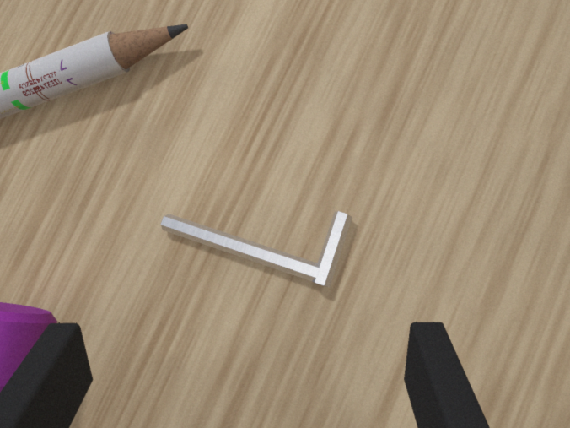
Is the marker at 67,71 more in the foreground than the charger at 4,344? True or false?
False.
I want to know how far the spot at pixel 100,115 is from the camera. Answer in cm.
Roughly 19.0 cm from the viewpoint.
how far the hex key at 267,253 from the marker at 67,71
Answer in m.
0.104 m
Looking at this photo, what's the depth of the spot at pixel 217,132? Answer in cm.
Roughly 17.8 cm from the viewpoint.
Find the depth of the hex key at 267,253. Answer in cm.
15.9 cm or so.
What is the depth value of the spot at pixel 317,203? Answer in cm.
Its depth is about 16.5 cm.
